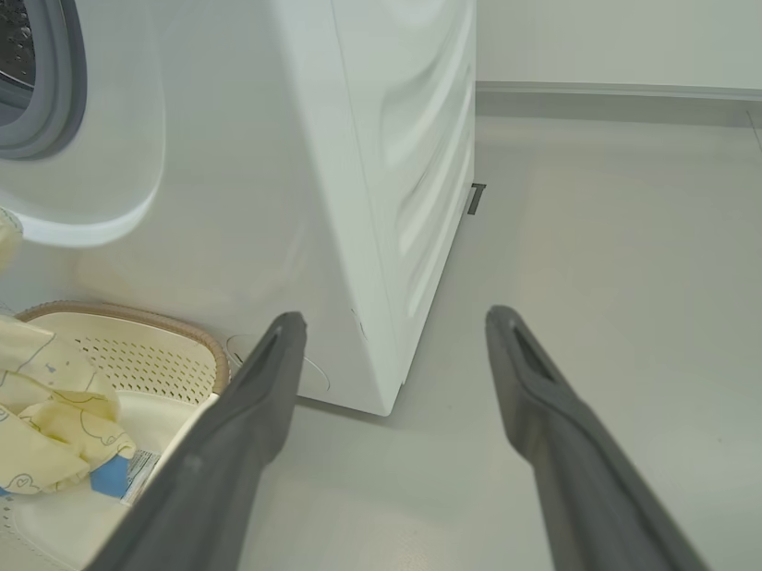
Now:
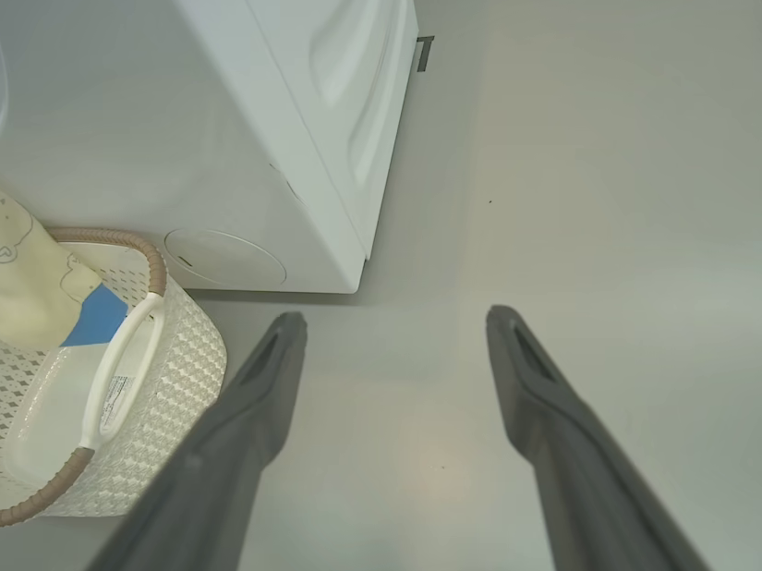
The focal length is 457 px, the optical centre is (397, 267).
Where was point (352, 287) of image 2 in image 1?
[386, 409]
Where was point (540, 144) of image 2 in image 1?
[573, 304]
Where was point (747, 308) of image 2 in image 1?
[755, 503]
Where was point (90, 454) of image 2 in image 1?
hidden
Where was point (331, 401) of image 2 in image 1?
[346, 522]
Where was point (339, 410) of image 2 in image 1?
[353, 534]
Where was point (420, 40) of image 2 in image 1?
[474, 186]
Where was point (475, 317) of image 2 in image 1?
[496, 463]
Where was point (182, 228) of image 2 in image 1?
[250, 333]
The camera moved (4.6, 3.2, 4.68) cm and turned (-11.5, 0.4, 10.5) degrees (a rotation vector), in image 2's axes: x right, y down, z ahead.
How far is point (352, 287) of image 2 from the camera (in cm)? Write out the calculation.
In image 1: (386, 409)
Lens distortion: small
Without the rotation = (386, 409) rotated by (11.5, -0.4, -10.5) degrees = (400, 314)
Disparity in x = 400 - 352 = 48 px
Pixels from centre = 400 - 397 = 3 px
Depth = (focal length × move right - pixels from centre × move ahead) / disparity = (457 × 4.6 - 3 × 4.68) / 48 = (2102.2 - 14.04) / 48 = 2088.16 / 48 = 43.5 cm
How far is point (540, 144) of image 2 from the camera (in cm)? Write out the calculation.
In image 1: (573, 304)
Lens distortion: small
Without the rotation = (573, 304) rotated by (11.5, -0.4, -10.5) degrees = (567, 180)
Disparity in y = 180 - 144 = 36 px
Pixels from centre = 180 - 267 = -87 px
Depth = (focal length × move down - pixels from centre × move ahead) / disparity = (457 × 3.2 - (-87) × 4.68) / 36 = (1462.4 - (-407.16)) / 36 = 1869.56 / 36 = 51.9 cm
